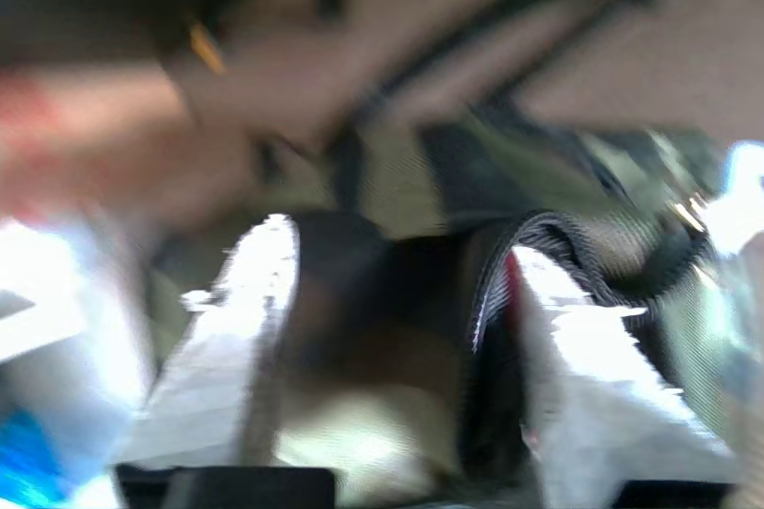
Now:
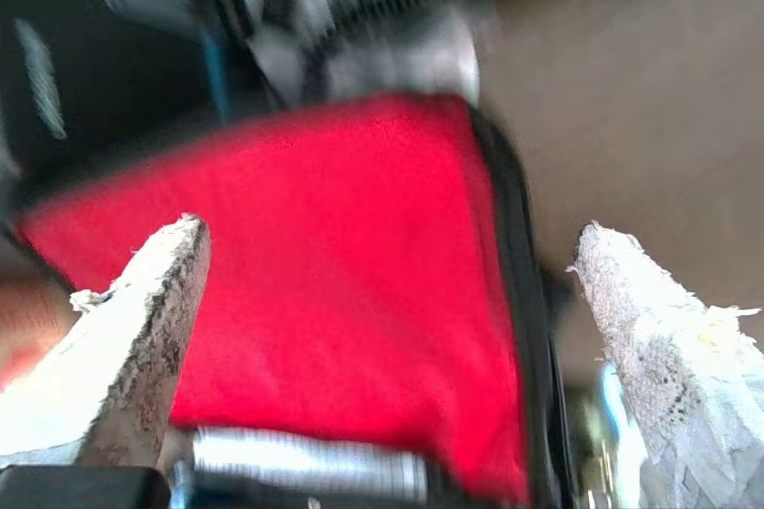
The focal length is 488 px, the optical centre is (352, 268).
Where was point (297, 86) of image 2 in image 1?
out of view
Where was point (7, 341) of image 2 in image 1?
[3, 134]
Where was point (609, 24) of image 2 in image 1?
out of view
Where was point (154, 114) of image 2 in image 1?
out of view
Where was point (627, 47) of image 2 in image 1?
out of view
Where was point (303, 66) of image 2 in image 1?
out of view
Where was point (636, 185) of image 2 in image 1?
out of view
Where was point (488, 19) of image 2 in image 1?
out of view
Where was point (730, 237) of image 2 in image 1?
out of view
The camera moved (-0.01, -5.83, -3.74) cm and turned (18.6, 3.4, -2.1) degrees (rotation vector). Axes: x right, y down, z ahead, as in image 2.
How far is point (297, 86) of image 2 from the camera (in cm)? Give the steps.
Same point in image 1: out of view, so can't triangulate
Depth ≈ 41.5 cm
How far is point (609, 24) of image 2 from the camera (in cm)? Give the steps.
Same point in image 1: out of view, so can't triangulate
Depth ≈ 31.1 cm
